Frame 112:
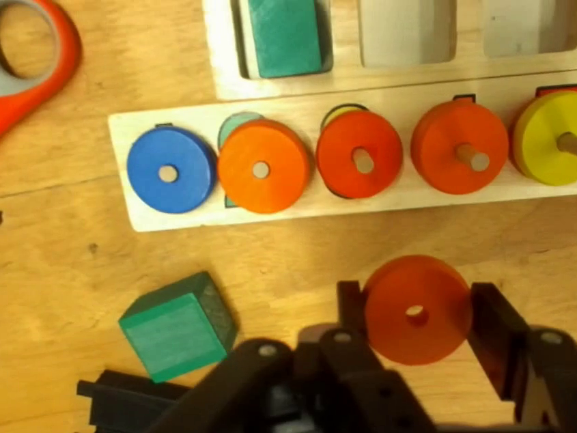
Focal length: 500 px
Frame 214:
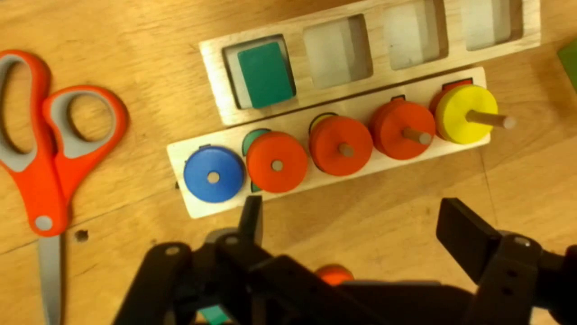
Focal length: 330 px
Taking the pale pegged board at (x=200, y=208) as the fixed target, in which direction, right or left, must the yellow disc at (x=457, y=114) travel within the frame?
Left
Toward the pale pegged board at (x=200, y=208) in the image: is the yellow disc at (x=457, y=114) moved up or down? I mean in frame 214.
Down
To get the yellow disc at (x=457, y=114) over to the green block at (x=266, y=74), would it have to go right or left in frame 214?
Left
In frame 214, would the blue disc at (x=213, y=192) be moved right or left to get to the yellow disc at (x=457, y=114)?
Right
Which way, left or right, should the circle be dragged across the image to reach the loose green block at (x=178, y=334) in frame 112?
Left
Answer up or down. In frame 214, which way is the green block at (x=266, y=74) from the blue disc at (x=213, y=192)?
Up
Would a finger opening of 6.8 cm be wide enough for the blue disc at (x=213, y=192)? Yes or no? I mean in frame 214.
Yes
